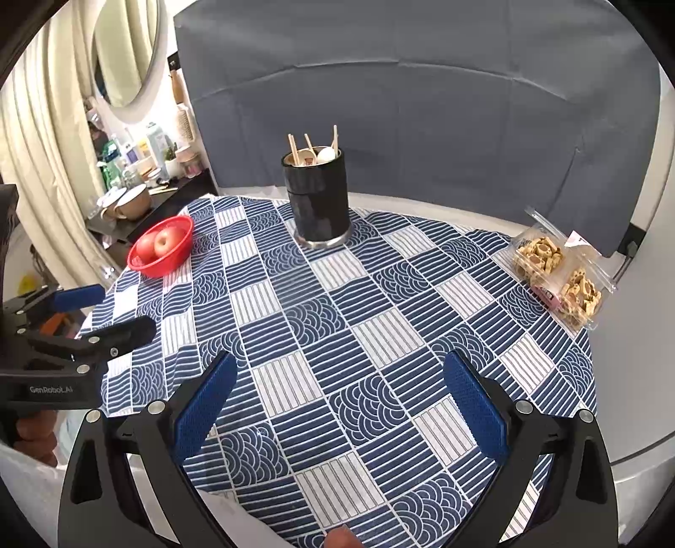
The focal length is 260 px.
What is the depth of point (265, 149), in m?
0.579
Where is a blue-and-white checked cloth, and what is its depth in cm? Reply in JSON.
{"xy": [341, 423], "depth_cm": 26.2}
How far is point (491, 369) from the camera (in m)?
0.281
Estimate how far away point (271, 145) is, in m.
0.566
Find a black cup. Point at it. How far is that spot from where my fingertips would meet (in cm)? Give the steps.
Where the fingertips would meet: at (338, 351), depth ≈ 12.9 cm
Black cup: at (317, 189), depth ≈ 38.9 cm
Forward = object depth - fingertip depth = 38.9 - 12.9 = 26.0 cm
Right of the fingertips ≈ -3.1 cm
Down from the fingertips ≈ -17.8 cm
Distance = √(forward² + right² + down²) = √(26.0² + (-3.1)² + (-17.8)²) = 31.7 cm
